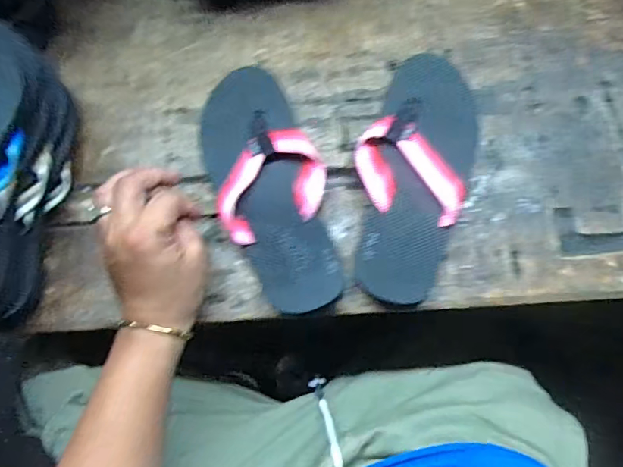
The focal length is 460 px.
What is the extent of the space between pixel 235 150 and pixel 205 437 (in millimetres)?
273

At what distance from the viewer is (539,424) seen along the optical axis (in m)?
0.447

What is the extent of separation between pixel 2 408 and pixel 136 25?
427 millimetres

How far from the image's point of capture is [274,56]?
0.484 meters

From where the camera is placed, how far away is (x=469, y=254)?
43.1 cm

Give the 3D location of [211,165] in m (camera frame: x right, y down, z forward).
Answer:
(-0.096, -0.066, 0.445)

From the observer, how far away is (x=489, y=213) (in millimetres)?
442

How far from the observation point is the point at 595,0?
50.7 centimetres

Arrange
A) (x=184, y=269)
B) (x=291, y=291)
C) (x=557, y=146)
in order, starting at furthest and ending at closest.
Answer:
(x=557, y=146)
(x=291, y=291)
(x=184, y=269)

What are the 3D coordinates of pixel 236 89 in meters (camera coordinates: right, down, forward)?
(-0.074, -0.142, 0.453)

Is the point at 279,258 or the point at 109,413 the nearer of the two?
the point at 109,413

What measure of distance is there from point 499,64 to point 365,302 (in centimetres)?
28.9

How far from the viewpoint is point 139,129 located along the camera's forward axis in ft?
1.524

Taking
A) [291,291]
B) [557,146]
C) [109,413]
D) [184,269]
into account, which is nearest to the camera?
[109,413]

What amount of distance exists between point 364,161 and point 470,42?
0.192m

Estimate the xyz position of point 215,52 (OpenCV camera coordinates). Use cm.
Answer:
(-10.4, -19.6, 49.7)

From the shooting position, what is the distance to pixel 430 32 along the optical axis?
49.4cm

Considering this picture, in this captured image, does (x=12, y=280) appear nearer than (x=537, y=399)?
Yes

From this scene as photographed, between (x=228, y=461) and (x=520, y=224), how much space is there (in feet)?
1.155

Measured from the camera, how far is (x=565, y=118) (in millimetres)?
470

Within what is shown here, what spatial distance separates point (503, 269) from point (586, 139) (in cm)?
16.5

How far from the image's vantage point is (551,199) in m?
0.447
